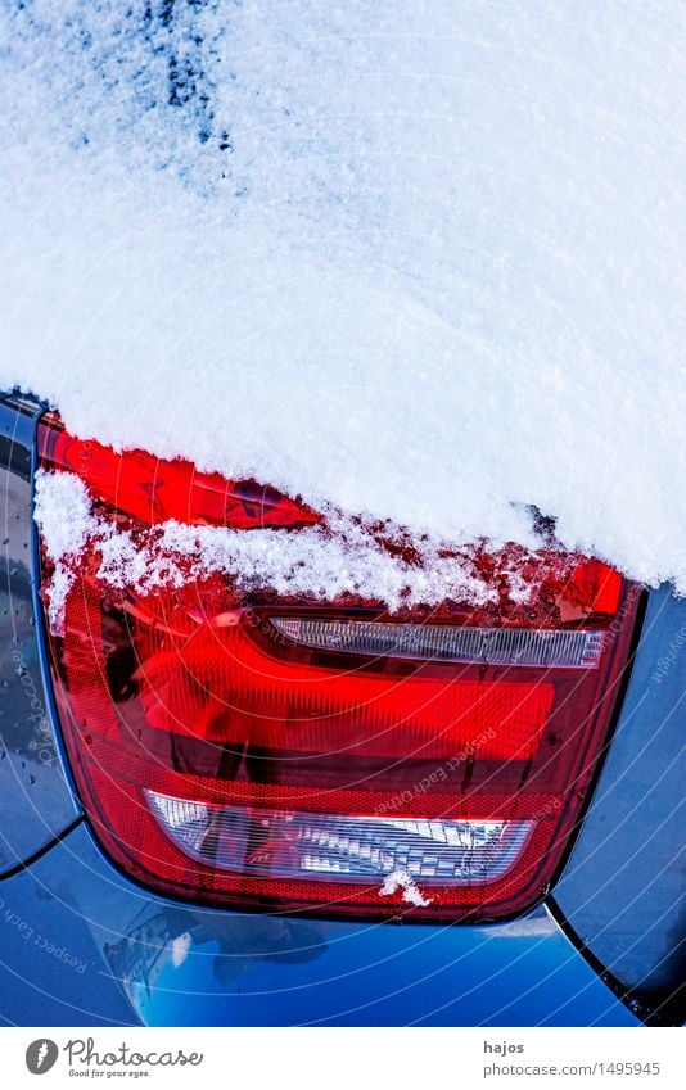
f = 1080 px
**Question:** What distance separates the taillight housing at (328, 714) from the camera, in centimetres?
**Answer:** 63.1 cm

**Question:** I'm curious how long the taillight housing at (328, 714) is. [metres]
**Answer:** 0.334 m

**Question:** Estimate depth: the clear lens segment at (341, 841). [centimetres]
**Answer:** 67.3 cm

